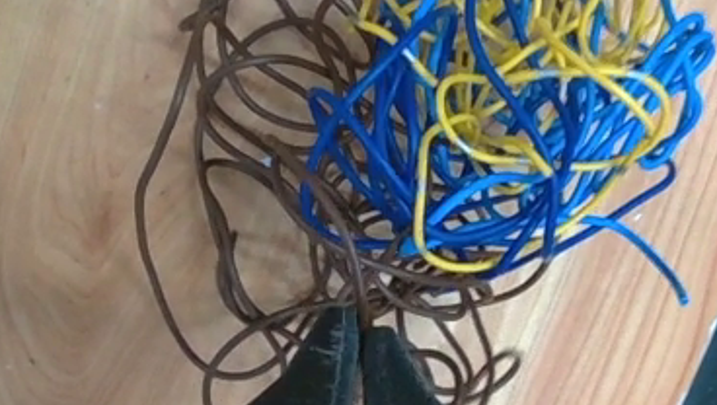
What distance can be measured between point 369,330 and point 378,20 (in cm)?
8.5

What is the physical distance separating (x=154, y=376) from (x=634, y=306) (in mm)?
132

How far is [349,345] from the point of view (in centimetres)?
12.6

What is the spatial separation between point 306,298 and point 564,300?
7.2cm

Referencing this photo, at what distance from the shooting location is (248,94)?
203mm

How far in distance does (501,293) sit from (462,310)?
0.013 metres

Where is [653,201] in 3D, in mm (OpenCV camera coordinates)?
(81, 0, 231)

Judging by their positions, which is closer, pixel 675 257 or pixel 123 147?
pixel 123 147

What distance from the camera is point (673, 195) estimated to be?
0.232m

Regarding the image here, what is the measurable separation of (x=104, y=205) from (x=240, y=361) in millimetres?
52

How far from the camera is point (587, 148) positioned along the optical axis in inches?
6.69

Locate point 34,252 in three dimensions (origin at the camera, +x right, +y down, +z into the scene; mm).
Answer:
(-77, 12, 198)

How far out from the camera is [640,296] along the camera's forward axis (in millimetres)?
235

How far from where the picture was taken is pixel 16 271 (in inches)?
7.81

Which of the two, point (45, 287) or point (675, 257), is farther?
point (675, 257)

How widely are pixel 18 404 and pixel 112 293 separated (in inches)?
1.41

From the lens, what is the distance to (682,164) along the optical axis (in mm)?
231

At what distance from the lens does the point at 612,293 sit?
233 mm

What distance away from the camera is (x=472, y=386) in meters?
0.226

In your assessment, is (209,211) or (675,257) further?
(675,257)

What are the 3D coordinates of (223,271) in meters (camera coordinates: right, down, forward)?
(-0.033, 0.017, 0.208)
